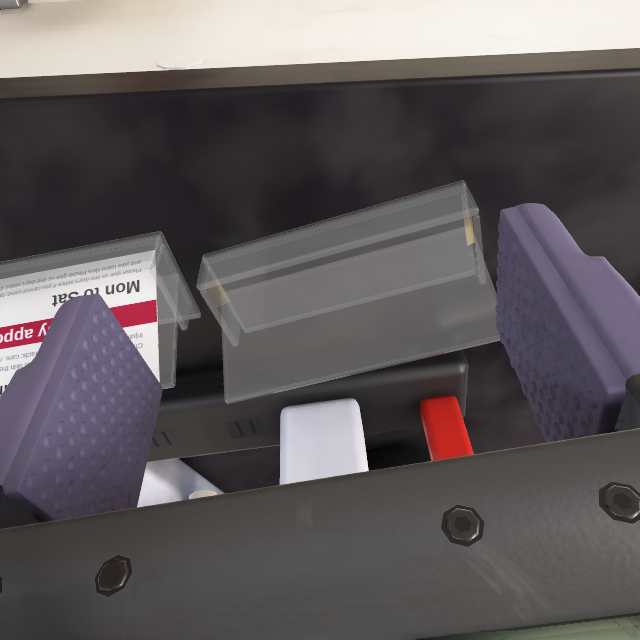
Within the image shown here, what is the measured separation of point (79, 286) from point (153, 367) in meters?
0.04

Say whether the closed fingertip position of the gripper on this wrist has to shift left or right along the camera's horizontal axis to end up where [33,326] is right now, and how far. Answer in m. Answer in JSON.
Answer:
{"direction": "left", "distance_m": 0.099}

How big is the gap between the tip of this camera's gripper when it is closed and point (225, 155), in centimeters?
6.7

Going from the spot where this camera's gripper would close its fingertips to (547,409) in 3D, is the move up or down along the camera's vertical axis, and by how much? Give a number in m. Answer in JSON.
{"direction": "down", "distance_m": 0.021}

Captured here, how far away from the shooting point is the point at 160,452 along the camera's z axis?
0.791ft

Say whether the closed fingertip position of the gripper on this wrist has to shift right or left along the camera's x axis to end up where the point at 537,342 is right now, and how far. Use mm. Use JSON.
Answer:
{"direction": "right", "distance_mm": 47}

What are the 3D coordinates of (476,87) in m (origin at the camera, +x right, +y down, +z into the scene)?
(0.047, -0.070, 0.155)

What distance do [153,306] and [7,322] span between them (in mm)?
55

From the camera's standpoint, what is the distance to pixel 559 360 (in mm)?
94

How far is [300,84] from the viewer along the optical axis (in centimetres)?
15.3

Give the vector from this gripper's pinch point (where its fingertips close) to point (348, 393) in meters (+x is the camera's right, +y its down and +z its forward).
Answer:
(0.015, 0.034, 0.086)

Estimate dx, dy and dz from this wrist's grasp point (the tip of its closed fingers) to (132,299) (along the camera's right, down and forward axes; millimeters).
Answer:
(-63, -5, 49)

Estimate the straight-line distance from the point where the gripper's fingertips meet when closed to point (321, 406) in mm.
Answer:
93

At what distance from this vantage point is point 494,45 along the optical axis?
213 mm

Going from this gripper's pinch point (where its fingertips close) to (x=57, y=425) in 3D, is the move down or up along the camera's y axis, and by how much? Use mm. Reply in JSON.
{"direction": "down", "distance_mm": 23}

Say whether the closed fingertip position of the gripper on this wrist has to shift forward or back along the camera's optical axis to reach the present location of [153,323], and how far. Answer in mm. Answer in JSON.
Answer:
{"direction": "forward", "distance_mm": 45}

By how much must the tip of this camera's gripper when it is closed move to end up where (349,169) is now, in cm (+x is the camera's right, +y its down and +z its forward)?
(1.3, -4.8, 4.0)

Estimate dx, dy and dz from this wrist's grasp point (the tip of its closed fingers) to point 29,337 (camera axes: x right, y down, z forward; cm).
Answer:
(-10.0, 0.9, 5.0)

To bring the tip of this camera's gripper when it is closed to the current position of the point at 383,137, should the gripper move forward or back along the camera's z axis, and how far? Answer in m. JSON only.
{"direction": "forward", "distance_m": 0.033}
